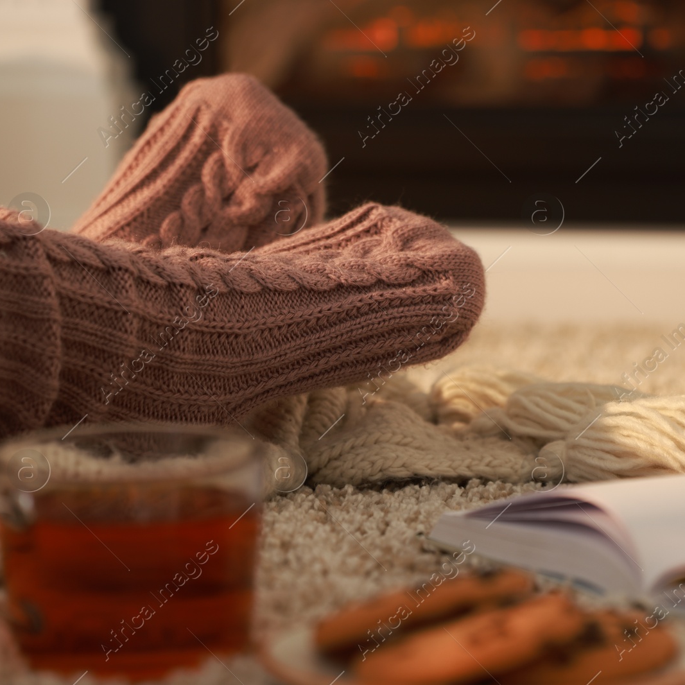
For my lab report, what is the width of the pink knitted sock near (x=214, y=173)?
A) 371 millimetres
B) 92 millimetres
C) 46 millimetres
D) 185 millimetres
B
What's the z-distance of the pink knitted sock near (x=214, y=173) from the camera?
A) 1668 millimetres
B) 848 millimetres
B
